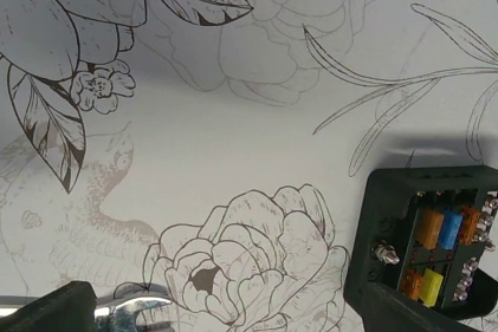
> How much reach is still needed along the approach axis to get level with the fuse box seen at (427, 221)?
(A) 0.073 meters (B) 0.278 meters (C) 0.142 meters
A
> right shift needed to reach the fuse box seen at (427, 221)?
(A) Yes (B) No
A
